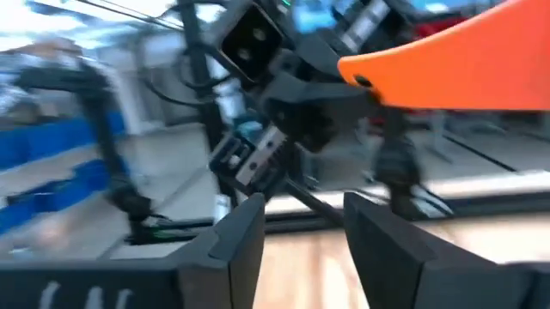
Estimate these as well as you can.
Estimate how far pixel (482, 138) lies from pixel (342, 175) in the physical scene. roughly 179.9 cm
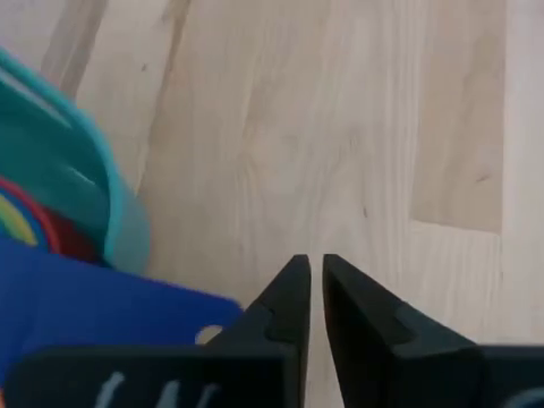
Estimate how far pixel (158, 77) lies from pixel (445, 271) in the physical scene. roughly 18.1 cm
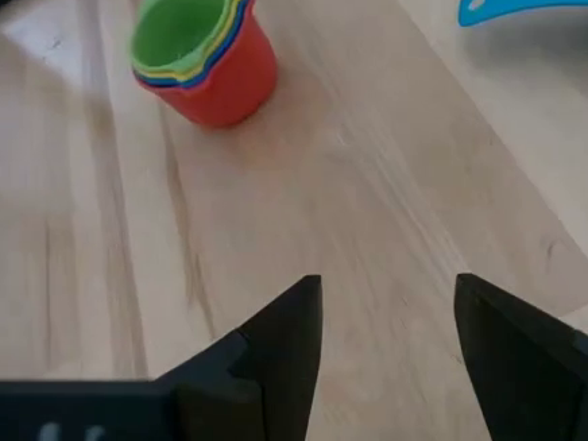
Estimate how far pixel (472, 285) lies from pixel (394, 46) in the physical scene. roughly 22.0 cm
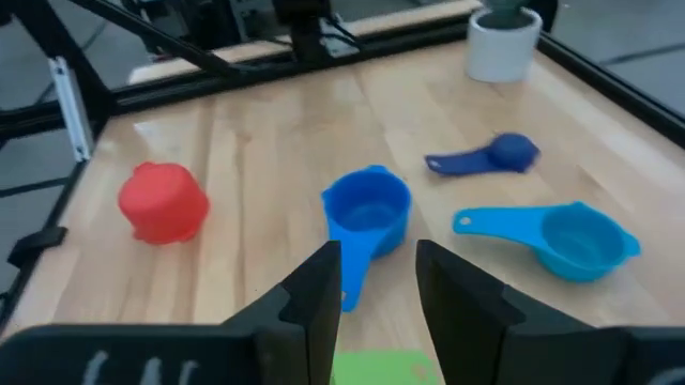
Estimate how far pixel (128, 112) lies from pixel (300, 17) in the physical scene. roughly 33.0 cm
